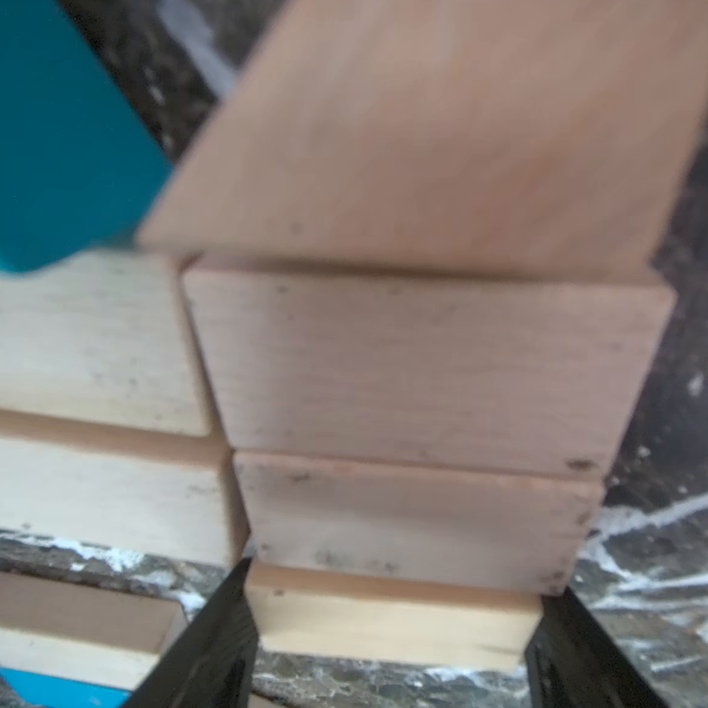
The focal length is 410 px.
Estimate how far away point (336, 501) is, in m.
0.069
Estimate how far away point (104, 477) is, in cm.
7.3
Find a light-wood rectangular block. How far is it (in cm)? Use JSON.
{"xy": [412, 523], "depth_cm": 7.0}
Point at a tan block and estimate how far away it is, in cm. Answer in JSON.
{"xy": [480, 373], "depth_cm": 5.3}
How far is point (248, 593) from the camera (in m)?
0.084
